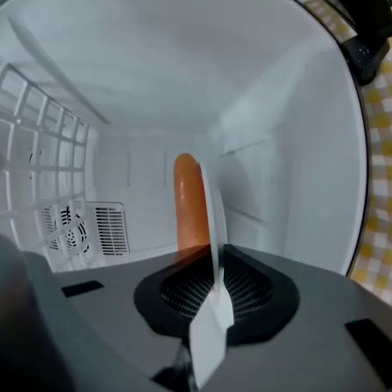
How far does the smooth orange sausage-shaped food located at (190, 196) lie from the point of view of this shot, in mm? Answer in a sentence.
The smooth orange sausage-shaped food located at (190, 196) sits about 119 mm away.
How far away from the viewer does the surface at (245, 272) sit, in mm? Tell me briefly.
75 mm, roughly.
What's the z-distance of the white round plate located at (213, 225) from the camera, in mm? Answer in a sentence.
The camera is 108 mm from the white round plate located at (213, 225).
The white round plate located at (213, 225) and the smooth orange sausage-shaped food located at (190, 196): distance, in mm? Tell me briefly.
34 mm or so.
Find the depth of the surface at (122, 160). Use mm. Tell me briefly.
About 186 mm from the camera.
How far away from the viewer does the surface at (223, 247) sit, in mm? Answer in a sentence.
I'd estimate 103 mm.
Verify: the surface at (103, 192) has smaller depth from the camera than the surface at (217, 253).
Nope
